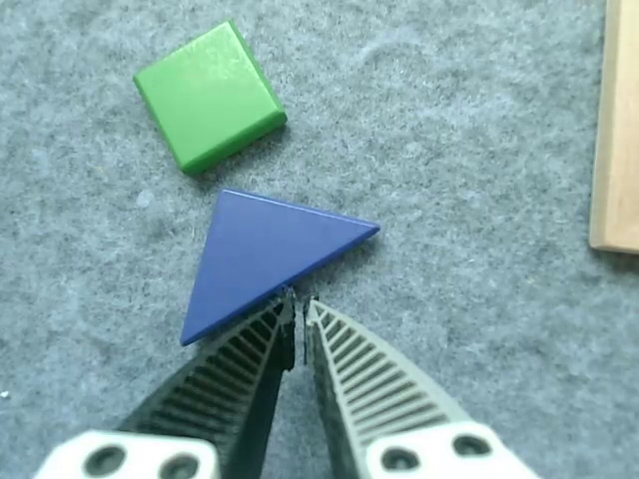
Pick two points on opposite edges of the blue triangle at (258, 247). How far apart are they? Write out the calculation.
Physical size ≈ 3.3 cm
Edge pixels: (223, 189), (282, 287)
Apparent size = √((282 − 223)² + (287 − 189)²) = 114 px
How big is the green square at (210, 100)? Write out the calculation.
Physical size ≈ 3.6 cm
Edge pixels: (180, 48), (239, 150)
Apparent size = √((239 − 180)² + (150 − 48)²) = 118 px
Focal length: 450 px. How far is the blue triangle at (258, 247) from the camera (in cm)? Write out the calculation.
Distance from the camera = focal length × physical size ÷ apparent size = 450 × 3.3 ÷ 114 = 13.0 cm
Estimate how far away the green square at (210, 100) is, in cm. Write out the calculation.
Distance from the camera = focal length × physical size ÷ apparent size = 450 × 3.6 ÷ 118 = 13.7 cm
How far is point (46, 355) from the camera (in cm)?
13.9
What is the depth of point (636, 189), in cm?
11.9
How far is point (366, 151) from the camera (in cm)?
13.7
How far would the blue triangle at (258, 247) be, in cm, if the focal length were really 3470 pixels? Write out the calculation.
Distance from the camera = focal length × physical size ÷ apparent size = 3470 × 3.3 ÷ 114 = 100.4 cm
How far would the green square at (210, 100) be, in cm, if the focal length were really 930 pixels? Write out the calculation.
Distance from the camera = focal length × physical size ÷ apparent size = 930 × 3.6 ÷ 118 = 28.4 cm
